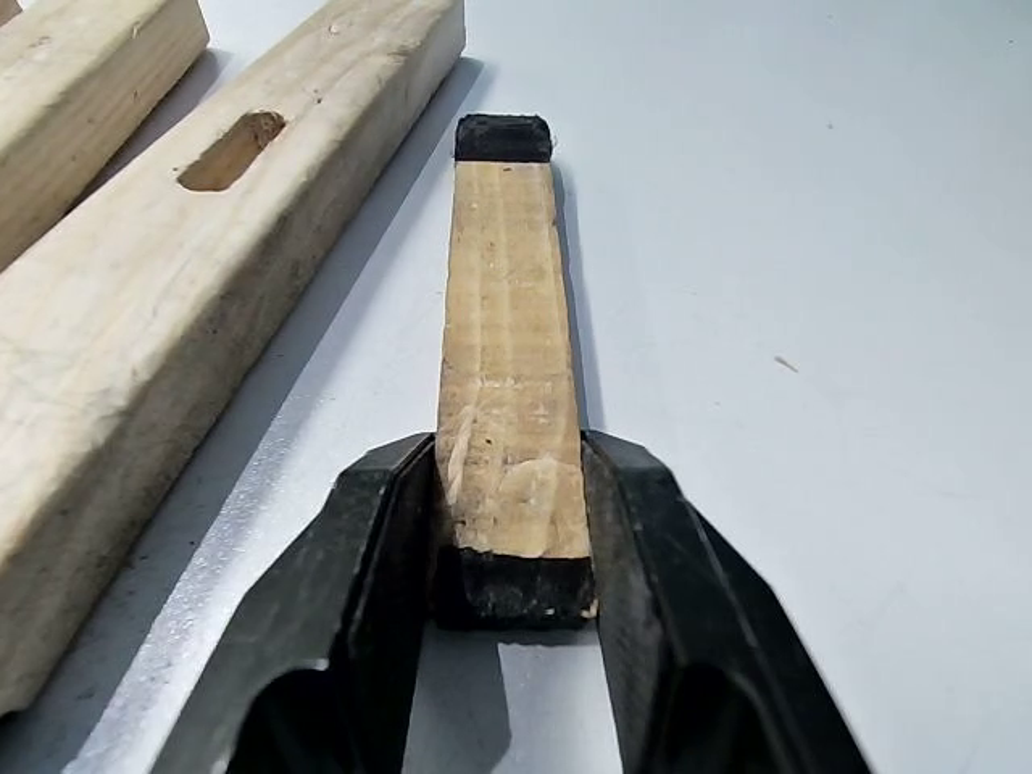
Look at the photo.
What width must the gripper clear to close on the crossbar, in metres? 0.029 m
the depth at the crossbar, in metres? 0.118 m
